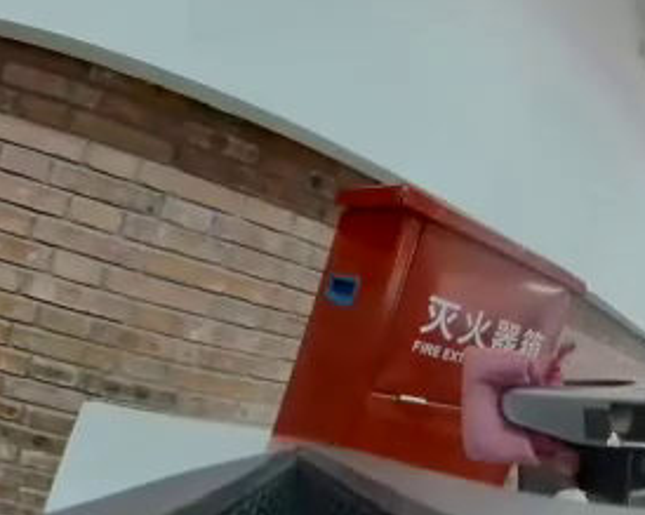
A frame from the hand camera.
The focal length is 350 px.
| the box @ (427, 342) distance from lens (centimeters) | 39 |
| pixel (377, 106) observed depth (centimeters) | 76 |
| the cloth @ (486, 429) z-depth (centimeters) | 22 |
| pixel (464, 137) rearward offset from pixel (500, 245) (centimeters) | 47 |
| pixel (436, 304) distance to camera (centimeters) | 39 |
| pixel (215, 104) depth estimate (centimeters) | 68 |
